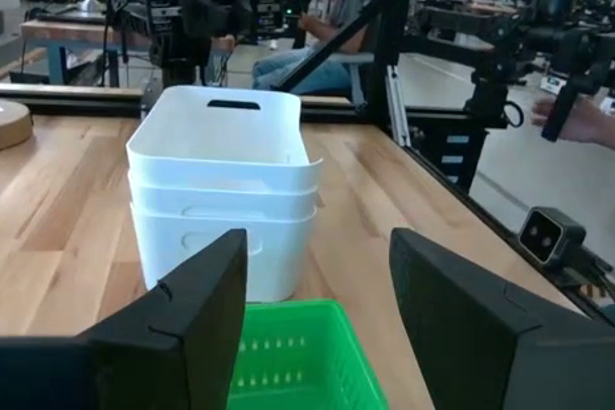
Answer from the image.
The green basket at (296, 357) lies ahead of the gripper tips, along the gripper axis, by 10.5 centimetres.
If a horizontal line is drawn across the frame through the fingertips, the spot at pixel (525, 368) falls below it.
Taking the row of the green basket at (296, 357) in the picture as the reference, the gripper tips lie above it.
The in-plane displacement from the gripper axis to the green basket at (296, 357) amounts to 0.4 centimetres left and 13.3 centimetres down.
